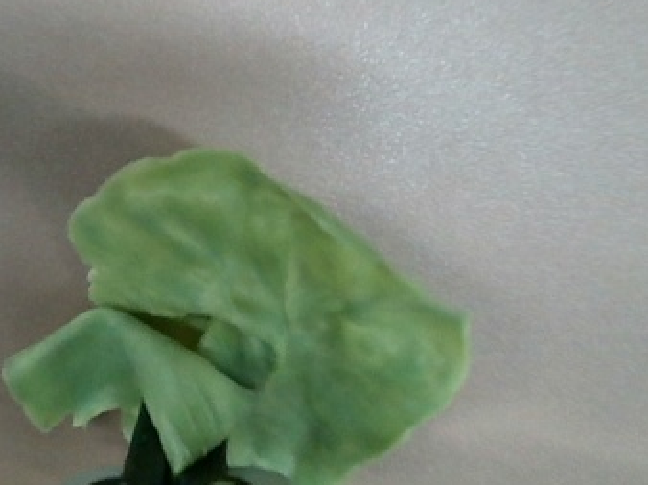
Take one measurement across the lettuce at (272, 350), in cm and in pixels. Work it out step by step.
Physical span ≈ 7.4 cm
Endpoints: (90, 269), (424, 419)
Span in pixels = sqrt((424 - 90)^2 + (419 - 269)^2) = 366 px
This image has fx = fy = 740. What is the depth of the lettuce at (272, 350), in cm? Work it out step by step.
Depth = focal length * physical span / span in pixels = 740 * 7.4 / 366 = 15.0 cm
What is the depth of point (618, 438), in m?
0.177
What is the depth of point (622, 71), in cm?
16.7
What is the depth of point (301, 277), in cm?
14.3
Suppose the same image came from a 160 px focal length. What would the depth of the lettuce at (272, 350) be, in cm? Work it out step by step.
Depth = focal length * physical span / span in pixels = 160 * 7.4 / 366 = 3.2 cm
